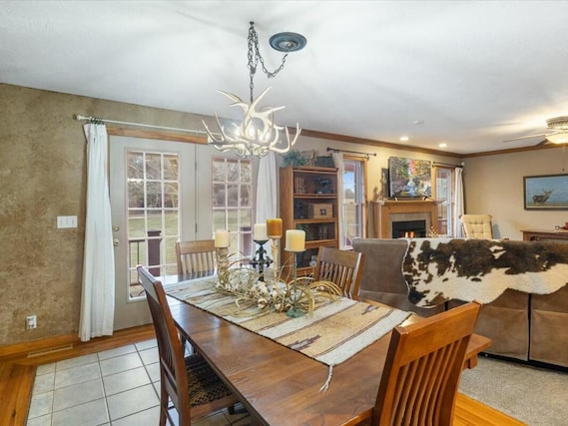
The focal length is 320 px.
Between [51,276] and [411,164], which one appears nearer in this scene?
[51,276]

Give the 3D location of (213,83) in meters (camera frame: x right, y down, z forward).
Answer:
(-0.65, -1.19, 2.98)

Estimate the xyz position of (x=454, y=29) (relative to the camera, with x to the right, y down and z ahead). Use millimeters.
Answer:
(1108, -1192, 2102)

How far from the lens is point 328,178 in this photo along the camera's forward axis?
5.06 metres

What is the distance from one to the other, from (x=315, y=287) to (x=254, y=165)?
110 inches

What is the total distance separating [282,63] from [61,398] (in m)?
2.93

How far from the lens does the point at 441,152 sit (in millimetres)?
7069

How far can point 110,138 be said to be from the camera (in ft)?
11.1

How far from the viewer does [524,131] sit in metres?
5.20

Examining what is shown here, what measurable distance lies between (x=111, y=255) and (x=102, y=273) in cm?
19

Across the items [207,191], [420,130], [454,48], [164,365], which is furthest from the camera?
[420,130]

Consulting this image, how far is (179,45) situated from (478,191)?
7.30 meters

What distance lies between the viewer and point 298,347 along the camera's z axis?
1.26 m

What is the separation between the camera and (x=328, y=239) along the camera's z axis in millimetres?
4966

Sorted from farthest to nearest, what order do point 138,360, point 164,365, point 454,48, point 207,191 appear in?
point 207,191 > point 138,360 > point 454,48 > point 164,365

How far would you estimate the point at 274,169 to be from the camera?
175 inches

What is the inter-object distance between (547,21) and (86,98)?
3.84m

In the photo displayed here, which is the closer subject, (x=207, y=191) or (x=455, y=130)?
(x=207, y=191)

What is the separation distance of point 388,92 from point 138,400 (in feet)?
11.2

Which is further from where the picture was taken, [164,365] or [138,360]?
[138,360]

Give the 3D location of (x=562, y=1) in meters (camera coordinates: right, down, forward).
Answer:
(1.55, -1.18, 1.80)

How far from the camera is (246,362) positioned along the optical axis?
1.17 m

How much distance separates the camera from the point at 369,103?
12.0 feet
